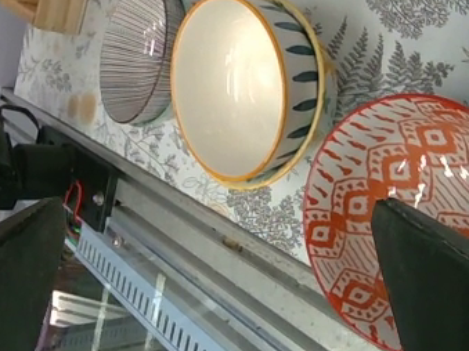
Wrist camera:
fingers closest to the glossy purple striped bowl located at column 144, row 22 or the glazed striped bowl located at column 242, row 58	the glazed striped bowl
